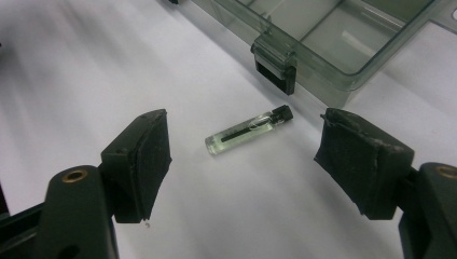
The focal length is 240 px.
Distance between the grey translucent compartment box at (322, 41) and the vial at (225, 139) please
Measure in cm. roughly 8.3 cm
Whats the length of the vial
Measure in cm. roughly 5.2 cm
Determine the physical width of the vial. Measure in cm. roughly 1.0 cm
